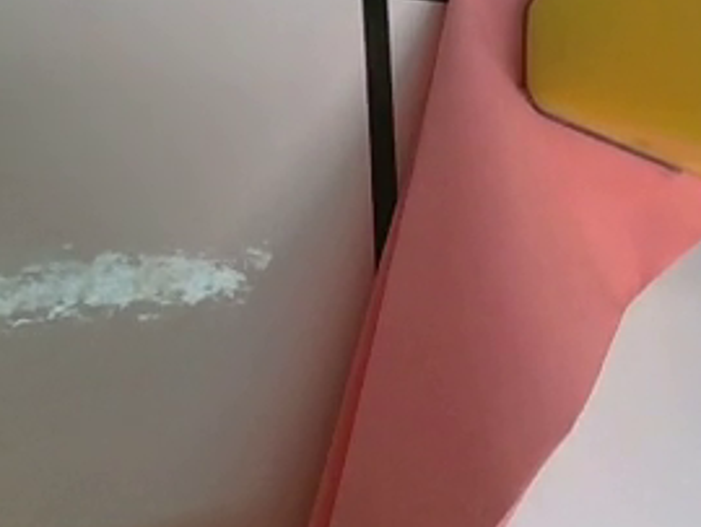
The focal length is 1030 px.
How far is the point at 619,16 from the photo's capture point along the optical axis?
0.12 m

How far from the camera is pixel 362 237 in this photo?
0.12m

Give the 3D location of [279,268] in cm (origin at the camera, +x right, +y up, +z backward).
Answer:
(-0.8, -0.1, -11.3)

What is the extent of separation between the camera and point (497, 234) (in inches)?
4.92

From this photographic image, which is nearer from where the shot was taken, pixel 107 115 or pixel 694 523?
pixel 107 115

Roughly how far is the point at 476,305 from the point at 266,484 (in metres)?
0.03

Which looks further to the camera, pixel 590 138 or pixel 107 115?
pixel 590 138

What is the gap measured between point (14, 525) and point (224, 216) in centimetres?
3.7

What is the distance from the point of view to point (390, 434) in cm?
11.9

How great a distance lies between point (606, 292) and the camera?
13.3 cm

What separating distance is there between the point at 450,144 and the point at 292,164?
0.069ft

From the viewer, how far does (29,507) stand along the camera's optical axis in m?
0.10

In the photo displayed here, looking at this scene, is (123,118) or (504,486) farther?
(504,486)

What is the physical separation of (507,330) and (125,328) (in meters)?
0.05

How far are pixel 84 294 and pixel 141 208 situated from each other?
0.034 ft

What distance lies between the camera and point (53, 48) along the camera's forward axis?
97 mm

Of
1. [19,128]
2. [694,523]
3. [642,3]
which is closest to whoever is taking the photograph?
[19,128]

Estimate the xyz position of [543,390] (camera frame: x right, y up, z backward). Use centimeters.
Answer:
(2.4, -1.6, -12.7)

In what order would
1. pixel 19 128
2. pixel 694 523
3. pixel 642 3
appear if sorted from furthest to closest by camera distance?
pixel 694 523
pixel 642 3
pixel 19 128

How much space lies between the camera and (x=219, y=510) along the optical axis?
0.11 meters

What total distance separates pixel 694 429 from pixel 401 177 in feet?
0.24

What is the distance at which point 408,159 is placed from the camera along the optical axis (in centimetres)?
12.5

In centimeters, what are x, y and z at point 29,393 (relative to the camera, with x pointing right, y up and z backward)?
(-3.0, -1.2, -9.6)
